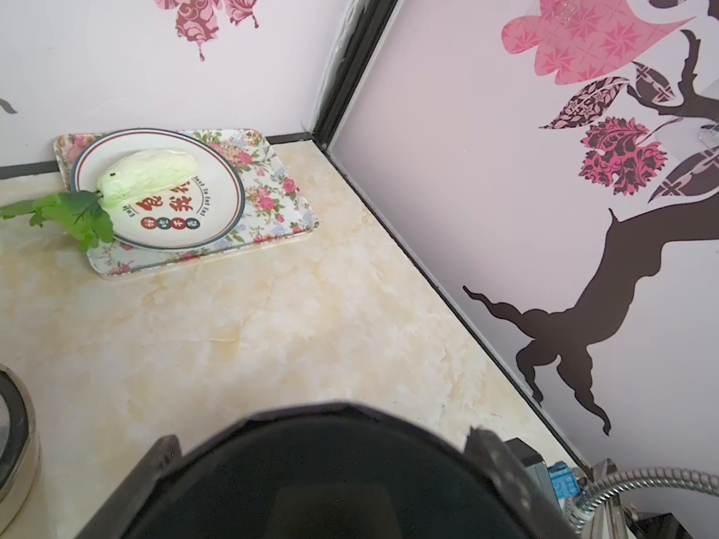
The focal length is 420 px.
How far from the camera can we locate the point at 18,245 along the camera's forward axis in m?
0.380

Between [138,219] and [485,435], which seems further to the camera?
[138,219]

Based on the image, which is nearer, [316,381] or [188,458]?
[188,458]

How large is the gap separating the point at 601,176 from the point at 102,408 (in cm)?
59.2

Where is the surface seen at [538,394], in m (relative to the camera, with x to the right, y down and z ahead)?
(0.267, 0.173, 0.681)

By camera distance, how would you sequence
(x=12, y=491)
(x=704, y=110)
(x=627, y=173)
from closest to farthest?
(x=12, y=491)
(x=704, y=110)
(x=627, y=173)

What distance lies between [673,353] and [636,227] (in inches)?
5.82

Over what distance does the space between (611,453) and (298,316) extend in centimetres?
47.3

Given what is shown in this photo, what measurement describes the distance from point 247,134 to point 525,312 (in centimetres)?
50.2

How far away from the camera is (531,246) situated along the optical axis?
2.036ft

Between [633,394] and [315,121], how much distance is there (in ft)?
2.095

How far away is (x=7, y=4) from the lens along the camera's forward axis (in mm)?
345

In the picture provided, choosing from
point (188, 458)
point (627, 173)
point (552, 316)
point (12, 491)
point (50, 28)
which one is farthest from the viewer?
point (552, 316)

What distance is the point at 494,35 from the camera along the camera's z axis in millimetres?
566

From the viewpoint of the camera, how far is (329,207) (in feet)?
2.144

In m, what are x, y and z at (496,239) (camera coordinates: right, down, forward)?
(0.204, -0.046, 0.653)

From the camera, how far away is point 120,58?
453 millimetres

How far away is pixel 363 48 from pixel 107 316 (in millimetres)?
547

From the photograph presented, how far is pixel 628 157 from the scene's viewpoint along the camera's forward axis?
1.683 ft

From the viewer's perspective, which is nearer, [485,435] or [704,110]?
[485,435]

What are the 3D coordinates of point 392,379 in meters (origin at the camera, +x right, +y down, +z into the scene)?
(0.037, 0.121, 0.519)

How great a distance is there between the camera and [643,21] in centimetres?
46.4

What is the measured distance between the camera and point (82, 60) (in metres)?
0.426
